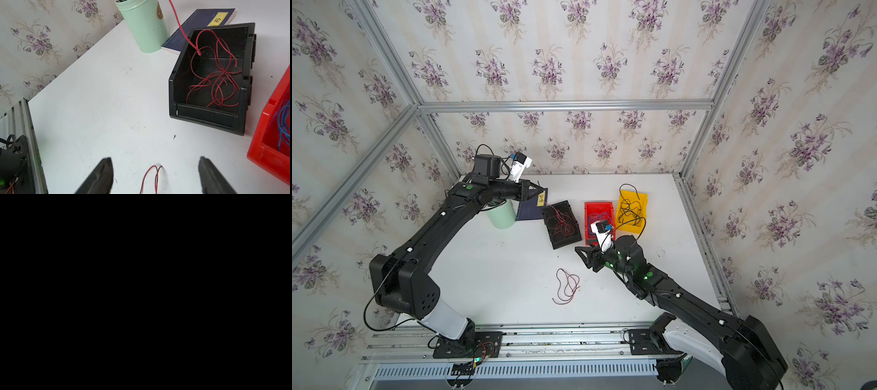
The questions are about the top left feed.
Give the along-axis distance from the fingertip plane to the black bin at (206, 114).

About 5.5 inches

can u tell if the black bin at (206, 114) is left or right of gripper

Right

